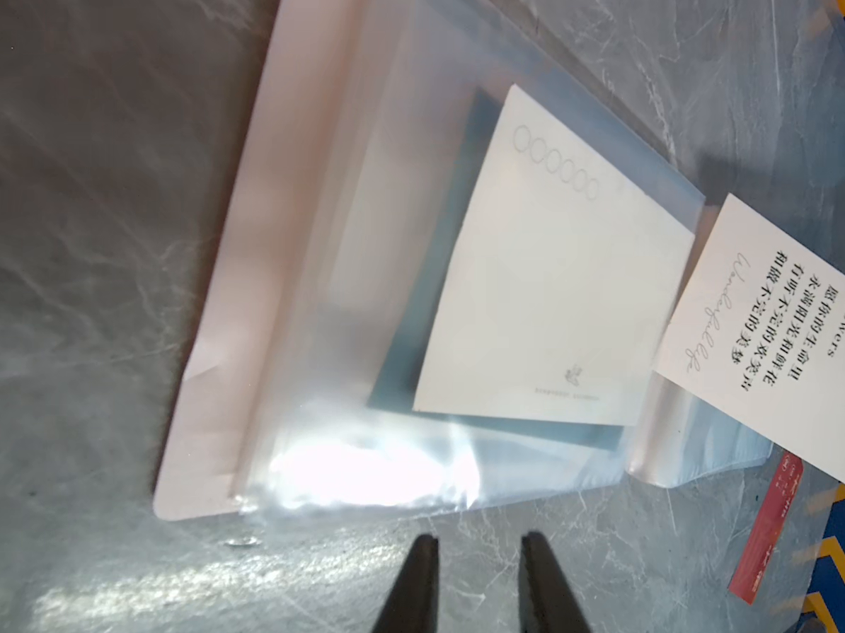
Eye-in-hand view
Advance the TCP 30 centimetres along its approach direction: would it remain short of the white black-printed paper card? Answer yes or no.
No

Advance the TCP 10 centimetres along its approach direction: would it remain short of the pale pink plastic-sleeved photo album? Answer yes or no.
No

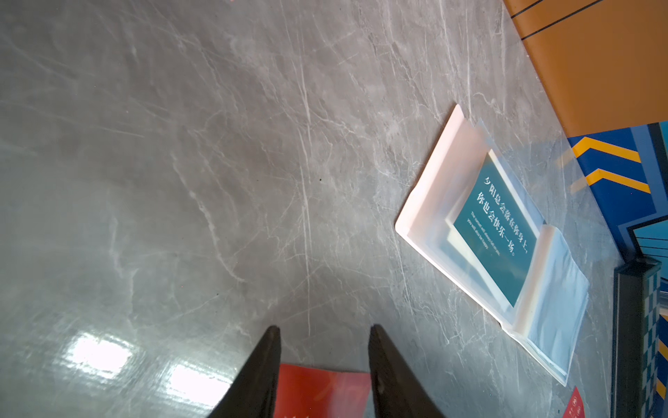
Advance the TCP 7 centimetres along its approach direction: would it remain short of the photo album near (434,187)? Answer yes or no.
Yes

